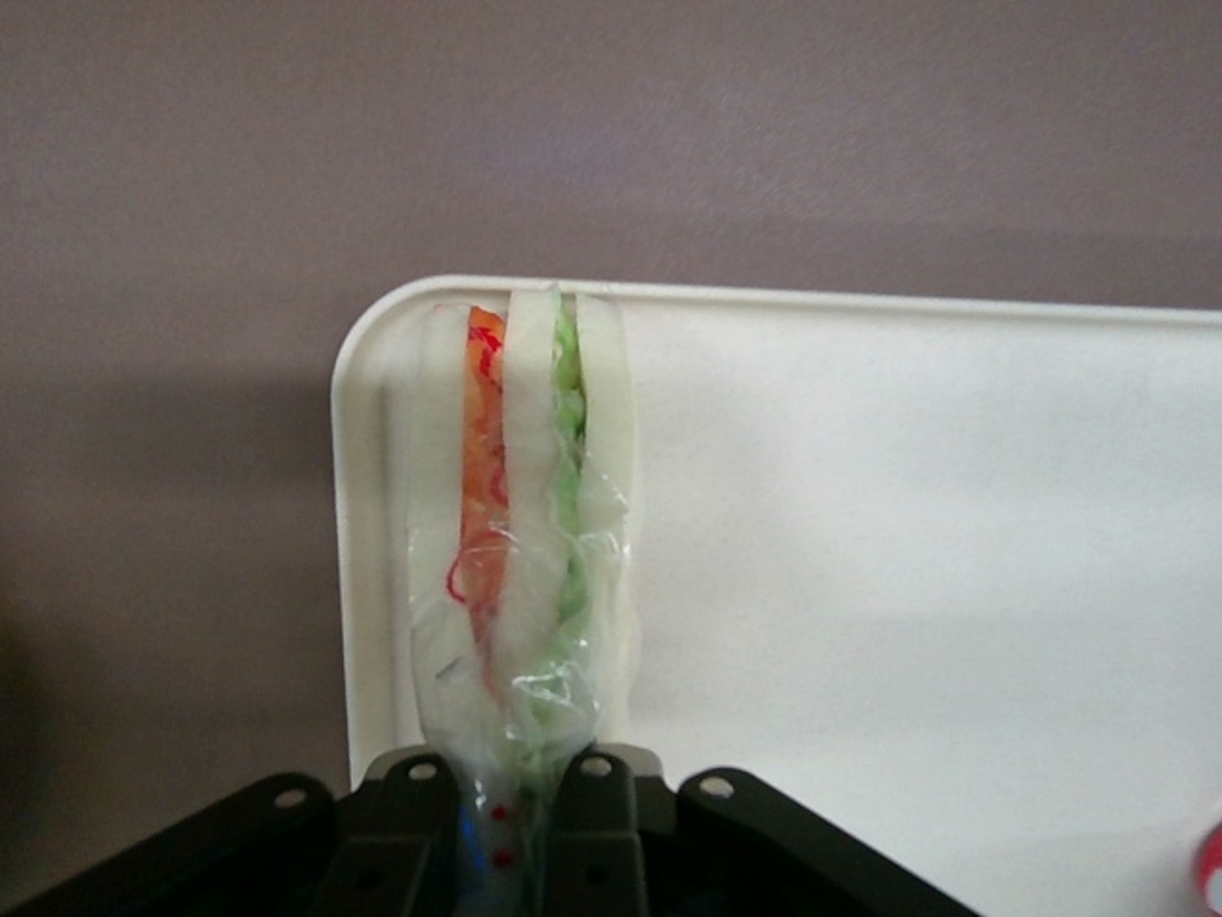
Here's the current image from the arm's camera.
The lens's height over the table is 8.4 in.
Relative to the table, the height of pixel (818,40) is 0.0 in.
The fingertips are 2.6 in off the table.
